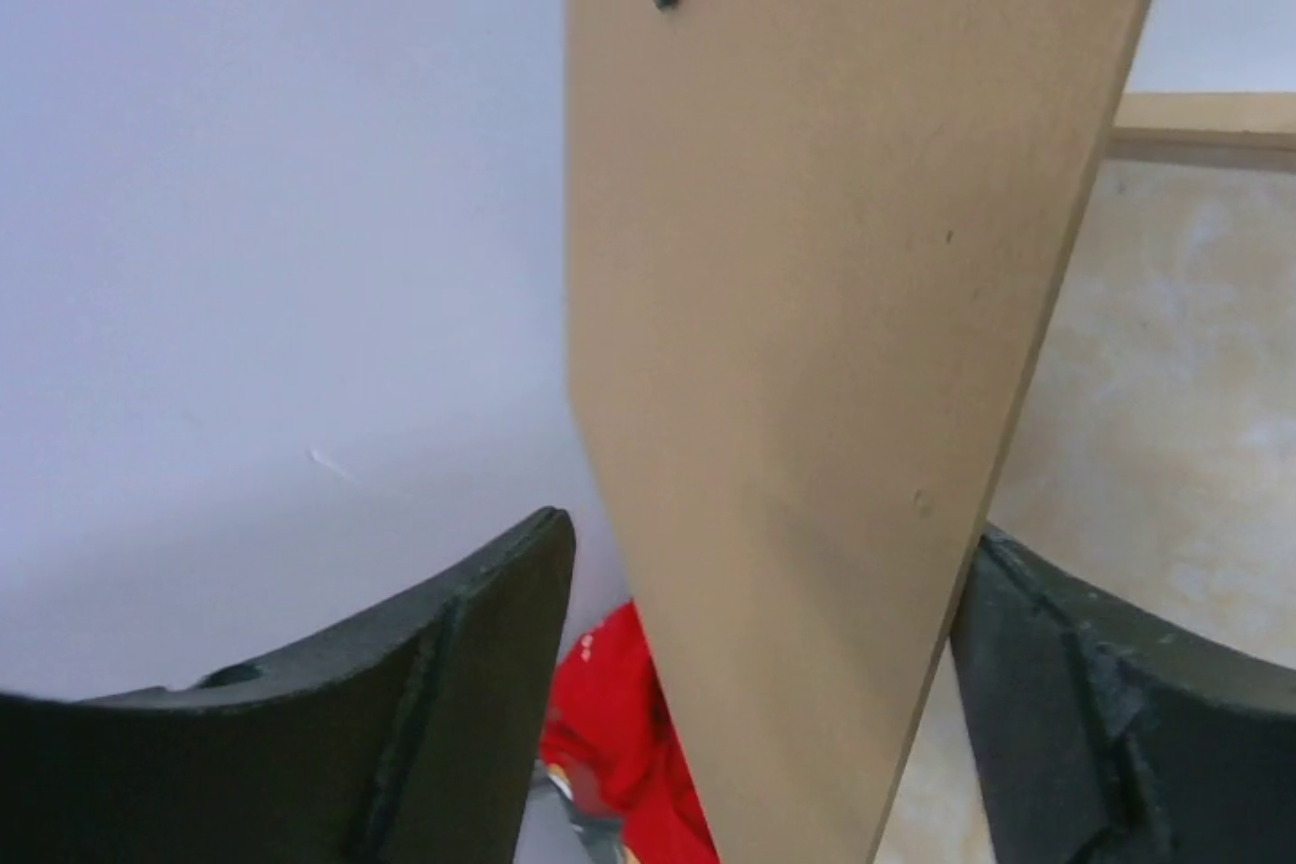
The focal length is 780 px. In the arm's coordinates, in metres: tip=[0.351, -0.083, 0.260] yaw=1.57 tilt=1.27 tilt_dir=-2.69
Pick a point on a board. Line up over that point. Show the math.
Board: at (836, 148)
Spot straight below the gripper: (852, 535)
Offset right in the image ~ 0.015 m (measured parallel to the ground, though from here the point appears left of the landing spot)
Offset up in the image ~ 0.075 m
Image right, in the arm's axes = (cos(yaw), sin(yaw)) = (cos(1.57), sin(1.57)) = (0.001, 1.000)
Image up, in the arm's axes = (-sin(yaw), cos(yaw)) = (-1.000, 0.001)
Move = offset right * image right + offset up * image up = 0.015 * (0.001, 1.000) + 0.075 * (-1.000, 0.001) = (-0.075, 0.015) m
Goal = tip + move = (0.351, -0.083) + (-0.075, 0.015) = (0.276, -0.068) m
Distance to move = sqrt((-0.075)**2 + 0.015**2) = 0.076 m
Lined up before the move (within 0.02 m)? 0.076 >= 0.02, so no
